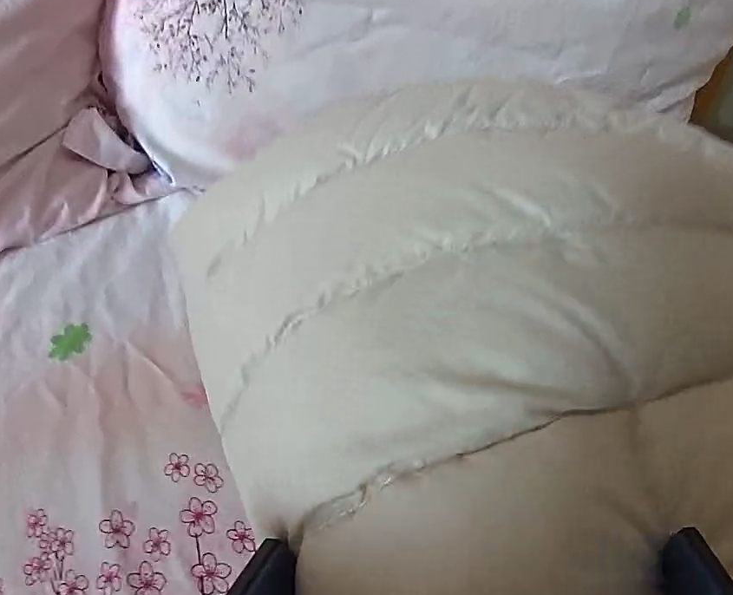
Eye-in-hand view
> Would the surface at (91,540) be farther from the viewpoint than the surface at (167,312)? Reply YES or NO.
NO
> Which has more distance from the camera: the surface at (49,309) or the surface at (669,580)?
the surface at (49,309)
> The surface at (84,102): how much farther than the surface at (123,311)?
about 5.1 centimetres
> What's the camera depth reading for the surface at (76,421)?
about 18.4 centimetres
